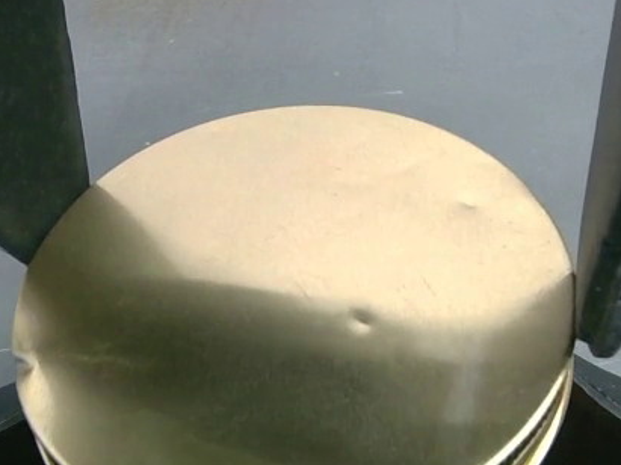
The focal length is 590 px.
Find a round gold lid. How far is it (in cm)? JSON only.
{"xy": [293, 326], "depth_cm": 8.2}
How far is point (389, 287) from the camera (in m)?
0.09
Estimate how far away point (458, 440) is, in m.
0.07
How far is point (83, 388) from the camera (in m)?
0.08
